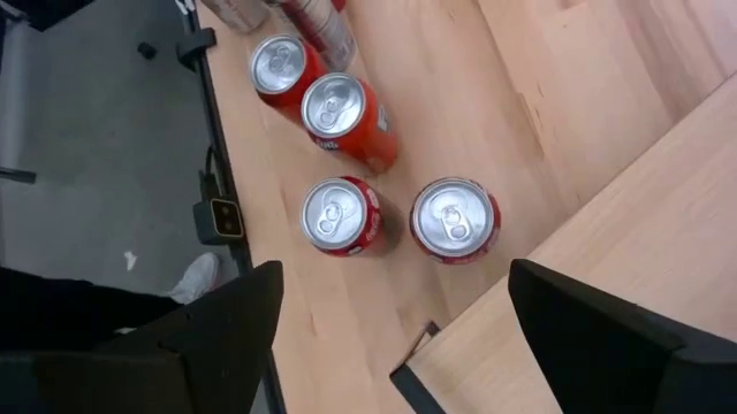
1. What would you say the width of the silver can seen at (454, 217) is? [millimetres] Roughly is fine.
60 mm, roughly.
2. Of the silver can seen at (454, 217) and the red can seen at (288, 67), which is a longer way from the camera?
It's the red can.
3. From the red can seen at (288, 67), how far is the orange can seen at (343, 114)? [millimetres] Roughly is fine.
approx 68 mm
